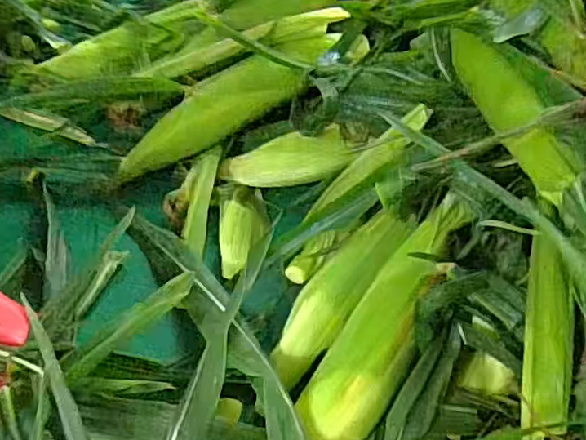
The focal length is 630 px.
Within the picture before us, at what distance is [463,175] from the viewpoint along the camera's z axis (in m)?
0.46

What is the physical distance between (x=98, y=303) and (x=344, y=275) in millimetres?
230

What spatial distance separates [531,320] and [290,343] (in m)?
0.19

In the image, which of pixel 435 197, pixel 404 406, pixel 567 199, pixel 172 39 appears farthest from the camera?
pixel 172 39

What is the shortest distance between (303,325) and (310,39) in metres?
0.30

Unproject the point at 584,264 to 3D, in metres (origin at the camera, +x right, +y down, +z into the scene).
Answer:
(0.154, 0.023, 0.332)

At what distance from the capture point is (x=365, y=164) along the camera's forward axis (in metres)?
0.56

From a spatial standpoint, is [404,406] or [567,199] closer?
[567,199]

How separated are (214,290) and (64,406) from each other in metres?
0.17

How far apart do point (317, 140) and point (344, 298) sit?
0.543ft

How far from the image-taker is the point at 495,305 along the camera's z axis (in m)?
0.47

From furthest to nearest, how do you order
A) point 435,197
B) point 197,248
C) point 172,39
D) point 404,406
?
point 172,39, point 197,248, point 435,197, point 404,406

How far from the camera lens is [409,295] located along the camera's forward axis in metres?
0.47

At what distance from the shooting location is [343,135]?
0.59m

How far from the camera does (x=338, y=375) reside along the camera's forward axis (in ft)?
1.51

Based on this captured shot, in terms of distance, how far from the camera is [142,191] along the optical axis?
0.65m

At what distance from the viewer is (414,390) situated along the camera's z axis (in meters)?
0.47

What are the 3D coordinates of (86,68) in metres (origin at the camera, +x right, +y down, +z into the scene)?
(-0.234, -0.172, 0.712)

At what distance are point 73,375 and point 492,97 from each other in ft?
1.23

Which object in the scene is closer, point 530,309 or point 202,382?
point 530,309

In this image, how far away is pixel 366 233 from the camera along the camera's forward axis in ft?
1.72

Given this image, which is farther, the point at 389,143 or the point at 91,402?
the point at 389,143

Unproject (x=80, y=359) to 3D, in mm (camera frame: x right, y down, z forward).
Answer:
(-152, 100, 451)
